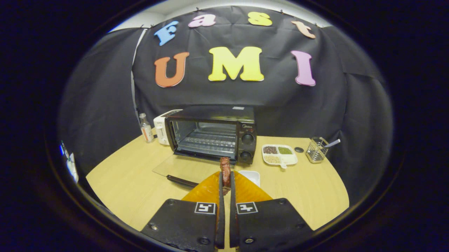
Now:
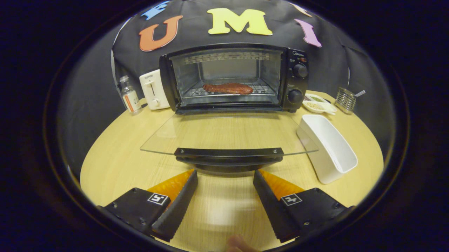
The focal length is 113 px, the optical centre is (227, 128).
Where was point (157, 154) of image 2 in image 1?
[159, 174]
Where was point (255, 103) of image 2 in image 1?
[220, 156]
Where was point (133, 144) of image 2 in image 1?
[146, 164]
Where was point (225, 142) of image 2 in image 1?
[192, 177]
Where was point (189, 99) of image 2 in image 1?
[182, 146]
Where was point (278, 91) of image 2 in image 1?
[234, 151]
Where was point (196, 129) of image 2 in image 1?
[182, 166]
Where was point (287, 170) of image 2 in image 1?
hidden
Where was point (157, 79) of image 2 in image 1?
[164, 128]
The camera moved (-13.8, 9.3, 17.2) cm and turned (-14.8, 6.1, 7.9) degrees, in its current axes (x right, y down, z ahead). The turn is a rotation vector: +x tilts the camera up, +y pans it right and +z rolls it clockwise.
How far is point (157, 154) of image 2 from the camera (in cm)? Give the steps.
Match in image 1: (159, 174)
Lens distortion: too large to triangulate
Depth by eye ≈ 18.5 cm
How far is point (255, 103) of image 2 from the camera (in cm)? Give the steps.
Match in image 1: (220, 156)
Lens distortion: too large to triangulate
Depth by eye ≈ 26.6 cm
